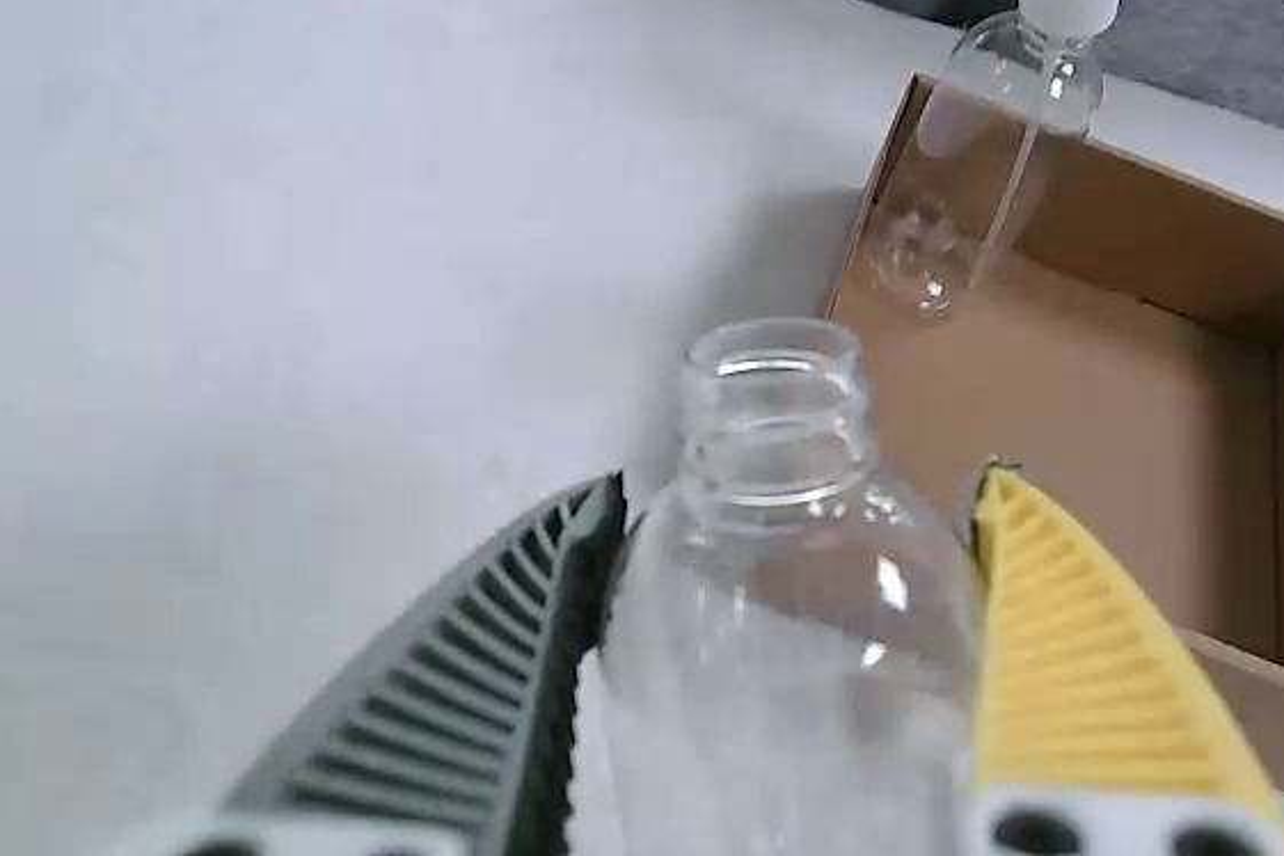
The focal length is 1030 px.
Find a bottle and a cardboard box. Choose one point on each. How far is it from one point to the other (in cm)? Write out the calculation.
Bottle: at (1019, 90), depth ≈ 25.8 cm
Cardboard box: at (1177, 353), depth ≈ 34.1 cm
Difference in the image plane ≈ 10.2 cm
Depth difference = 34.1 - 25.8 = 8.3 cm
Total distance = √(difference in the image plane² + depth difference²) = √(10.2² + 8.3²) = 13.2 cm
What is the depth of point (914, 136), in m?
0.284
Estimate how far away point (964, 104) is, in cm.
26.5
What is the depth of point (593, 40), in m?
0.378
